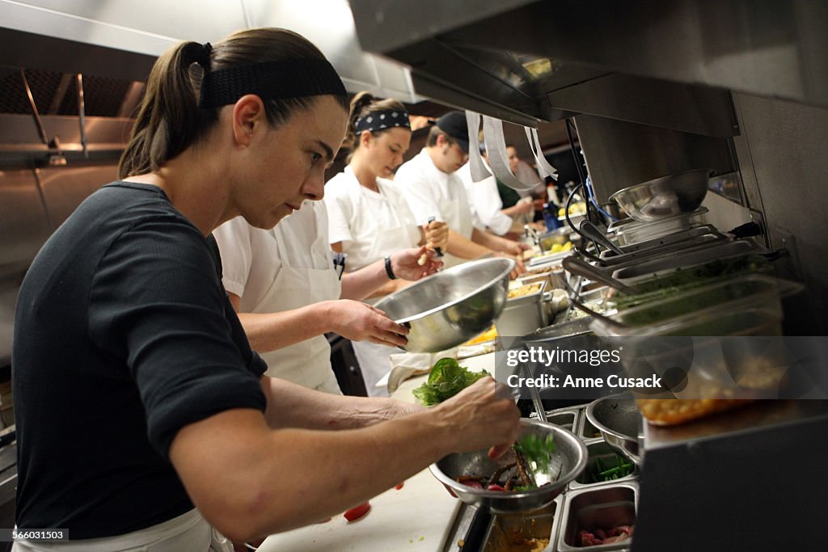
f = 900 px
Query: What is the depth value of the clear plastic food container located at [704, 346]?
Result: The camera is 110.7cm from the clear plastic food container located at [704, 346].
